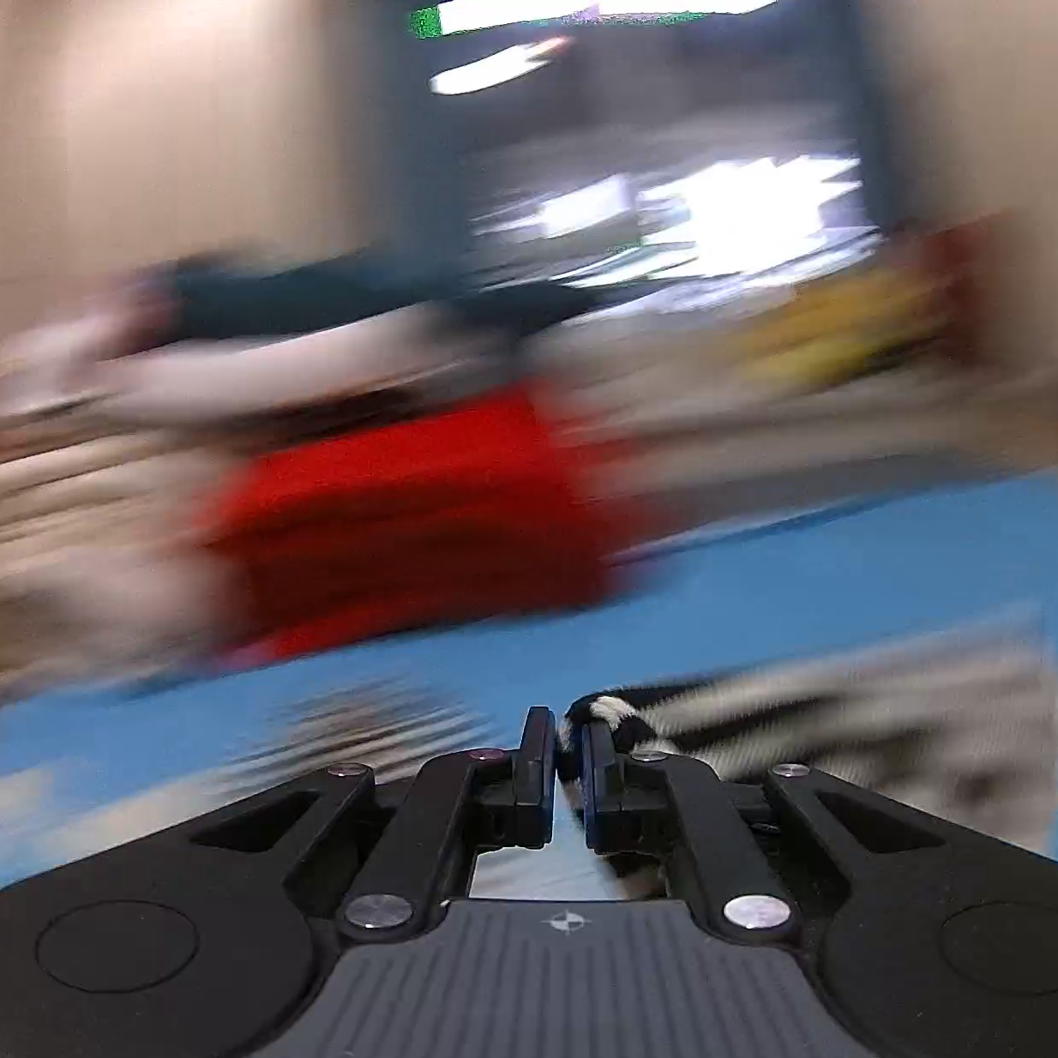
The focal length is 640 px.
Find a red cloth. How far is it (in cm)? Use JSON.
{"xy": [453, 516], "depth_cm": 71.8}
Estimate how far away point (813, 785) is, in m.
0.085
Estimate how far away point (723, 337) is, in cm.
170.5
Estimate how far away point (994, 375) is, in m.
1.135
